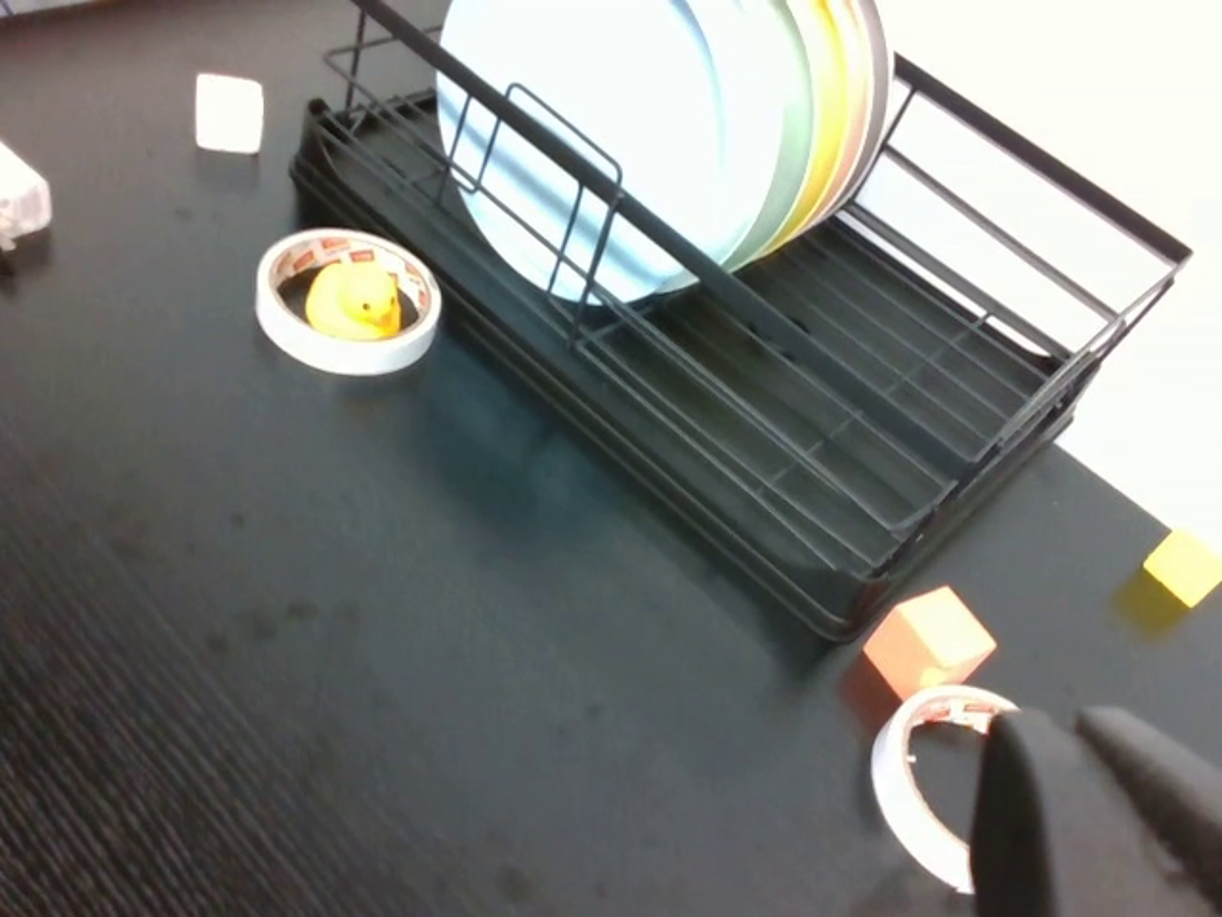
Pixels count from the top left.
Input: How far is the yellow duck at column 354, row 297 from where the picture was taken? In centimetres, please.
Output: That's 58.4cm.
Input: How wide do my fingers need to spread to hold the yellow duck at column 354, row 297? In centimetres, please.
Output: 4.4cm or so.
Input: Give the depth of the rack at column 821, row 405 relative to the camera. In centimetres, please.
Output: Depth: 65.7cm.
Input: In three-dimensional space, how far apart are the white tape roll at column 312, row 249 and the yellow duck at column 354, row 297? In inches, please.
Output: approx 1.8in
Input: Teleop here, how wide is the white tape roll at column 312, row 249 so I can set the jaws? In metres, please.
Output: About 0.091m, judging by the image.
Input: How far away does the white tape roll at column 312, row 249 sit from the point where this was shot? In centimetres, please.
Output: Roughly 60.8cm from the viewpoint.
